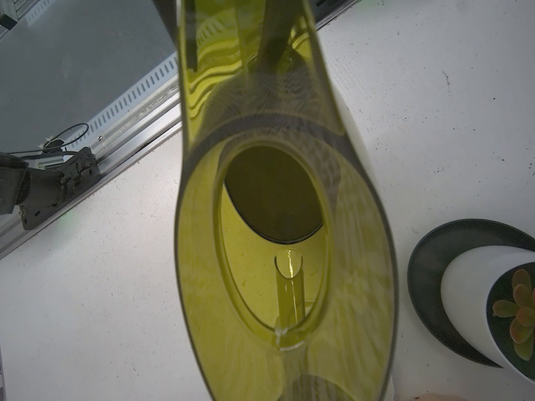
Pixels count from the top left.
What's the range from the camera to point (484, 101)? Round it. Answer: roughly 29 cm
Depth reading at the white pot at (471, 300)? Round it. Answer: roughly 22 cm
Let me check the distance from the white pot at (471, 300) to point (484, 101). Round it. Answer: roughly 22 cm
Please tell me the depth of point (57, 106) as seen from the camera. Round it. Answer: roughly 43 cm
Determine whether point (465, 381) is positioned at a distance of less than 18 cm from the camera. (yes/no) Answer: no
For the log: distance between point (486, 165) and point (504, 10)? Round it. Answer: roughly 18 cm
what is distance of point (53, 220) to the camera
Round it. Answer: roughly 41 cm
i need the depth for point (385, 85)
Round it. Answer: roughly 31 cm
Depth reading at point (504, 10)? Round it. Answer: roughly 29 cm
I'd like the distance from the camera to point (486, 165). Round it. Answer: roughly 29 cm
